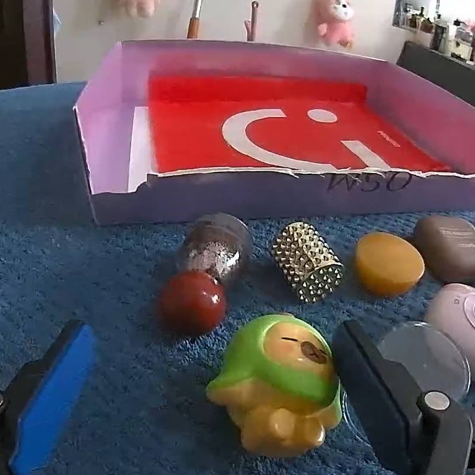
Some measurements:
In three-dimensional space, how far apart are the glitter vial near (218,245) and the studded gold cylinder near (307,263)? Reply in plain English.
About 39 millimetres.
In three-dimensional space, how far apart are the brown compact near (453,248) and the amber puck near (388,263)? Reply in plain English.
About 51 millimetres.
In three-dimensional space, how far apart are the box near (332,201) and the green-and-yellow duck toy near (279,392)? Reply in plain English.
About 134 millimetres.
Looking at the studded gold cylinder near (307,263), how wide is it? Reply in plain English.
My estimate is 24 millimetres.
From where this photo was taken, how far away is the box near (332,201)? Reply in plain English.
It's 200 millimetres away.
